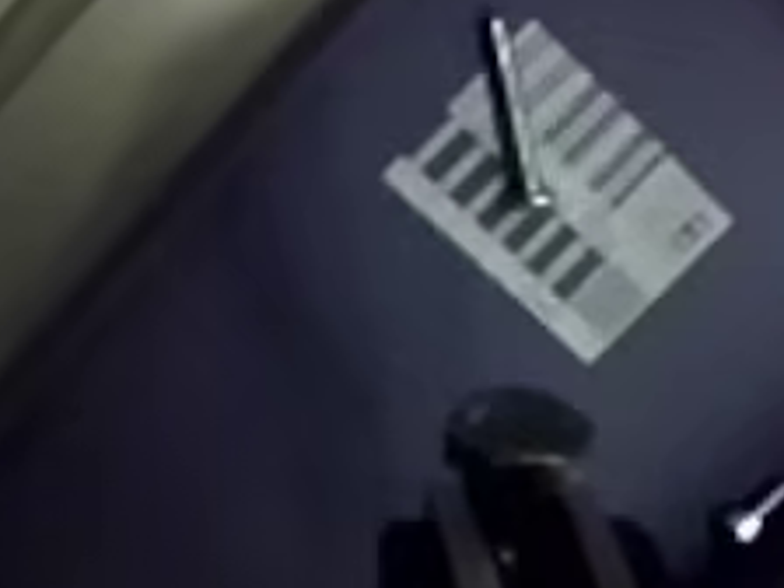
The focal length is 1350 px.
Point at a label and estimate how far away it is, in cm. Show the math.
Position in the image: (586, 257)
Edge pixels: (483, 270), (634, 119)
Span in the image = sqrt((634 - 483)^2 + (270 - 119)^2) = 214 px
Real span ≈ 3.6 cm
Depth = focal length * real span / span in the image = 1350 * 3.6 / 214 = 22.7 cm
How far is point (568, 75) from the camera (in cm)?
20.7
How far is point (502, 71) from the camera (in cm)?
20.5
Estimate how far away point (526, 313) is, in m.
0.225
